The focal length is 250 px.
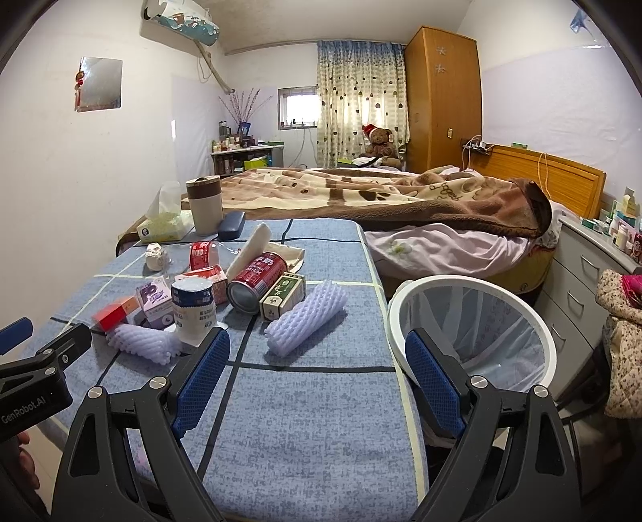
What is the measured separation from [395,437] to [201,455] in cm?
15.3

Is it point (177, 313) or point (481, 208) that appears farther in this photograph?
point (481, 208)

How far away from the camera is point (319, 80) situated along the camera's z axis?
217.3cm

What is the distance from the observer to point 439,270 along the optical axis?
641 millimetres

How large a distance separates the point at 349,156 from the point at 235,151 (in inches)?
49.23

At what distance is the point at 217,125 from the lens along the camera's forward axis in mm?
2320

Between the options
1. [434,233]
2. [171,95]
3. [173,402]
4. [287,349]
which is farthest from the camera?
[171,95]

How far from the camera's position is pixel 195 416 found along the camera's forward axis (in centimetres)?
7.0

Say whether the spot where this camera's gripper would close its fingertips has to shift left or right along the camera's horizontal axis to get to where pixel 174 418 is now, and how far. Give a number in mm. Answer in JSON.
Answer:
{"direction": "left", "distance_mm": 45}

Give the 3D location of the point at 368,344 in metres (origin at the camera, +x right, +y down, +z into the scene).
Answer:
(0.057, 0.082, 0.246)

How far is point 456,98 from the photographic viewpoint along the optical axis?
1.513m

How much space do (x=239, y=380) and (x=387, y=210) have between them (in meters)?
0.618

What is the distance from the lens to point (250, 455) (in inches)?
5.55

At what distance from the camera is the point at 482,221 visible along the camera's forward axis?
2.234 feet

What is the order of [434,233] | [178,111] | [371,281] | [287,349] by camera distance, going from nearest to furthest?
[287,349]
[371,281]
[434,233]
[178,111]

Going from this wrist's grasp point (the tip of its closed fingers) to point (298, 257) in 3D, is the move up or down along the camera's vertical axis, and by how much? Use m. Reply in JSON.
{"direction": "up", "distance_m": 0.051}

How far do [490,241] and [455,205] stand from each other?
182 mm

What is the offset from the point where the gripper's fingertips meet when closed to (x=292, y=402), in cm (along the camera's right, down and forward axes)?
(-2.0, 8.0, 5.8)

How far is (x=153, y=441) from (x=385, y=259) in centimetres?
65.9

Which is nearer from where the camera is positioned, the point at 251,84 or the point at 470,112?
the point at 470,112

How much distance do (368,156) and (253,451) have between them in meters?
2.699

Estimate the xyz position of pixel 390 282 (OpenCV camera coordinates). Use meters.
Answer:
(0.217, 0.046, 0.687)

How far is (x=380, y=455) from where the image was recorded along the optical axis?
0.140 m

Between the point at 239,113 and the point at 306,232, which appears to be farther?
the point at 239,113

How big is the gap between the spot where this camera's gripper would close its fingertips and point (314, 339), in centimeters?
13.5

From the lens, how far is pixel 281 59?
83.47 inches

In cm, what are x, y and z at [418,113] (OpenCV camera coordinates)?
(100.4, -147.1, 190.4)
